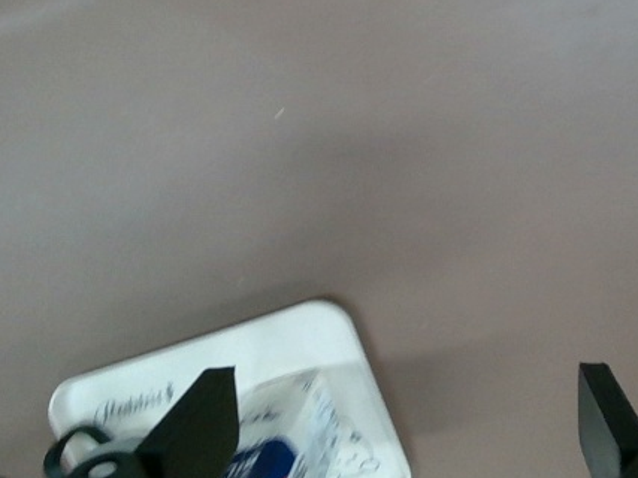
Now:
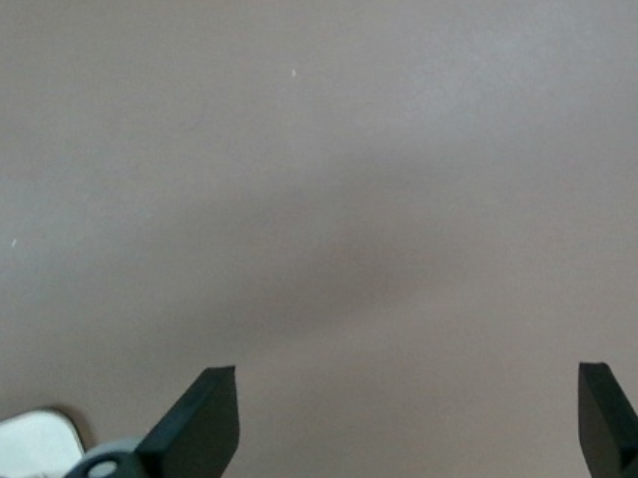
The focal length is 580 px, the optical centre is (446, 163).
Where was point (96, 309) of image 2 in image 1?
[370, 191]
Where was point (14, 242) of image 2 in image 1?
[278, 114]
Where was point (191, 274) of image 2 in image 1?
[479, 148]
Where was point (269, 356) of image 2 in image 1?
[565, 244]
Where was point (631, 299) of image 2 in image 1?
out of view
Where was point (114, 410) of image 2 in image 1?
[389, 304]
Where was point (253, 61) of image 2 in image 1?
out of view
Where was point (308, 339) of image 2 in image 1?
[611, 224]
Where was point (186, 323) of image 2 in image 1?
[471, 206]
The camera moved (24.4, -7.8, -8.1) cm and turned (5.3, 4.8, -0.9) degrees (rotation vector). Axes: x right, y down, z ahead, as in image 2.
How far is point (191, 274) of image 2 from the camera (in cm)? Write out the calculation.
Match in image 1: (479, 148)
Lens distortion: small
With the camera's turn undone = (479, 148) rotated by (-5.3, -4.8, 0.9) degrees = (430, 202)
Parallax in x = 430 − 191 = 239 px
Pixels from centre = 430 − 446 = -16 px
Depth = (focal length × move right − pixels from centre × move ahead) ÷ parallax = (580 × 24.4 − (-16) × (-8.1)) ÷ 239 = (14152 − 129.6) ÷ 239 = 14022.4 ÷ 239 = 58.7 cm
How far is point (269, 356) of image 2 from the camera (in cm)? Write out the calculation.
Match in image 1: (565, 244)
Lens distortion: small
With the camera's turn undone = (565, 244) rotated by (-5.3, -4.8, 0.9) degrees = (515, 300)
Parallax in x = 515 − 269 = 246 px
Pixels from centre = 515 − 446 = 69 px
Depth = (focal length × move right − pixels from centre × move ahead) ÷ parallax = (580 × 24.4 − 69 × (-8.1)) ÷ 246 = (14152 − (-558.9)) ÷ 246 = 14710.9 ÷ 246 = 59.8 cm
